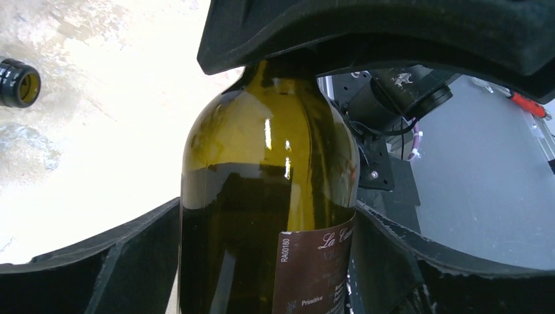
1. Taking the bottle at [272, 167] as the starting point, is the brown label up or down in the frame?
Down.
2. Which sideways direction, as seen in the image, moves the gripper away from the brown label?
Left.
